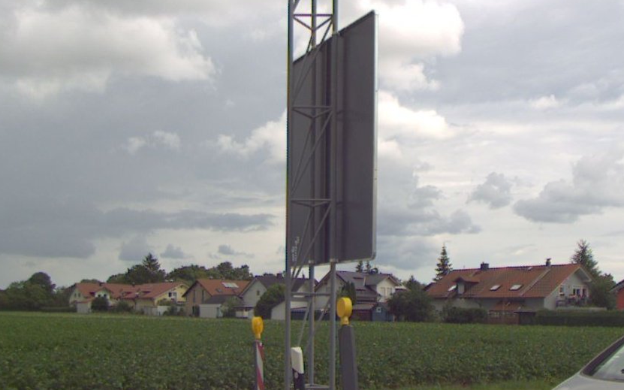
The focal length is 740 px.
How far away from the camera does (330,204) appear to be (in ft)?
26.8

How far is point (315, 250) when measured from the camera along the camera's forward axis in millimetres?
8533

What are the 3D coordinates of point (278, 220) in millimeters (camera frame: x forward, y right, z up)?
(8130, -365, -269)

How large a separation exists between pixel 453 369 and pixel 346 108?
10.3m

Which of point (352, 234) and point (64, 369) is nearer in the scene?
point (352, 234)

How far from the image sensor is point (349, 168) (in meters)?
8.02

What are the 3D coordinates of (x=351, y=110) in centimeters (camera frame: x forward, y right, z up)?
(808, 42, 86)

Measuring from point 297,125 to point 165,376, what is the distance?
7.12 m

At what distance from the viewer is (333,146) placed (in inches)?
327

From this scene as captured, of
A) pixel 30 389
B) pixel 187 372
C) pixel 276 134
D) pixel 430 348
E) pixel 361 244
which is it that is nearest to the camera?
pixel 361 244

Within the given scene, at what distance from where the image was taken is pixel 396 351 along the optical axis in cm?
1716

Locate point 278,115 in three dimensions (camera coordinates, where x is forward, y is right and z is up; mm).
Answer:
(8354, -379, 841)

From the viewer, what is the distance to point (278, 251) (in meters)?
8.21

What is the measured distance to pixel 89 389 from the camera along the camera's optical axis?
12.4m

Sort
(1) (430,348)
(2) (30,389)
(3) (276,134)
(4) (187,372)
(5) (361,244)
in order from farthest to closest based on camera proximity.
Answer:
(1) (430,348), (4) (187,372), (2) (30,389), (3) (276,134), (5) (361,244)

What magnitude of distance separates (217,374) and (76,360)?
2.92 meters

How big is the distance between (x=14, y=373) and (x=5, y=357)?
5.31 ft

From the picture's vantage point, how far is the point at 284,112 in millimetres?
9618

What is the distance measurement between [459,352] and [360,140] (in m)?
10.8

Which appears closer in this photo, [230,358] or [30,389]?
[30,389]

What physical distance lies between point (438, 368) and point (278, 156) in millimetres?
8966

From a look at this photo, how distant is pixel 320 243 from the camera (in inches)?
331

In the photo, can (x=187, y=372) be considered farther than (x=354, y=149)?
Yes
